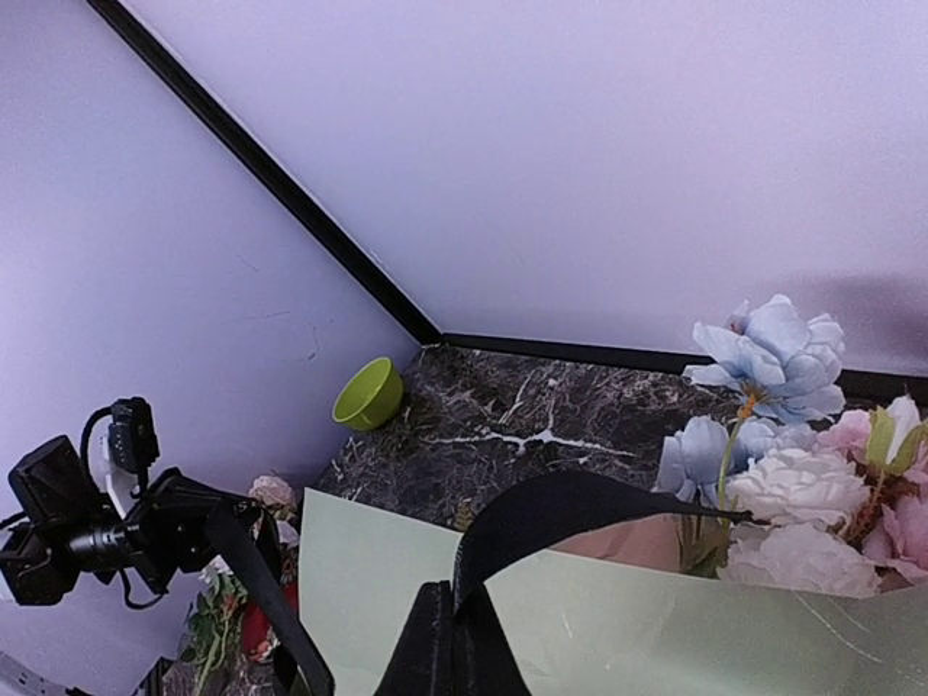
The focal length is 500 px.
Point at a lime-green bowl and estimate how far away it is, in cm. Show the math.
Pixel: (382, 399)
Endpoints: (345, 424), (398, 371)
Apparent span = √((398 - 345)² + (424 - 371)²) = 75 px
Physical span ≈ 10.1 cm
Distance from the camera = focal length × physical span / apparent span = 500 × 10.1 / 75 = 67.3 cm
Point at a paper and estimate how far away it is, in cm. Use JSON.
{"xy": [717, 627], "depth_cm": 12.0}
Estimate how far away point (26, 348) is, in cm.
52.0
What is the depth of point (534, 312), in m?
0.54
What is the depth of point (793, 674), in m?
0.10
